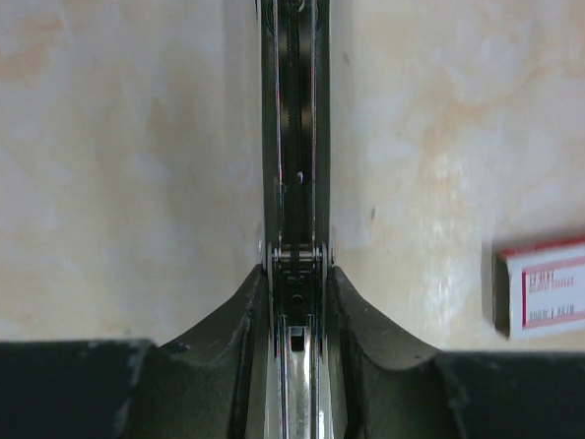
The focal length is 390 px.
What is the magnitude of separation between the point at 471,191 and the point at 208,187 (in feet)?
0.343

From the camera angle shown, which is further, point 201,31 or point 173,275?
point 173,275

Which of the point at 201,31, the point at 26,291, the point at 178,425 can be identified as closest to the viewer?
the point at 178,425

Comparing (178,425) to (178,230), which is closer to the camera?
(178,425)

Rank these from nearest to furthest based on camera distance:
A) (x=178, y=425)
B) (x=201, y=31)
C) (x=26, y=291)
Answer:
(x=178, y=425) < (x=201, y=31) < (x=26, y=291)

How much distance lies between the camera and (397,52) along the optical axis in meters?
0.139

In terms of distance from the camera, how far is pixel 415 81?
142 mm

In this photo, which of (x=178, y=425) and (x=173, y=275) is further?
(x=173, y=275)

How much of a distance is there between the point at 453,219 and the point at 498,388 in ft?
0.444

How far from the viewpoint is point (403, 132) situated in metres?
0.146

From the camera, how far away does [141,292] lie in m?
0.160

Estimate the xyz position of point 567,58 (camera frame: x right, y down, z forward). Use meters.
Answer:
(0.103, -0.060, 0.141)

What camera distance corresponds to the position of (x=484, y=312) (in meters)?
0.169

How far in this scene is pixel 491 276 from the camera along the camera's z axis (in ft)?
0.537

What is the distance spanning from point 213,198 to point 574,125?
144mm

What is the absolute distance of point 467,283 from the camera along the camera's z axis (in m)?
0.165

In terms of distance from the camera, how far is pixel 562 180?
0.154m

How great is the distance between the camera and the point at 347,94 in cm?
14.2

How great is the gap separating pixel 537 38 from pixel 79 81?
0.166 m

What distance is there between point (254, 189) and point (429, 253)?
7.7cm

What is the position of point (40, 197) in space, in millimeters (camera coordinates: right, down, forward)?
(-97, -9, 148)

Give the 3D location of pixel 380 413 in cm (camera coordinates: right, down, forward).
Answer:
(1.3, 2.8, 5.5)

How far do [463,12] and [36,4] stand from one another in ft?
0.482
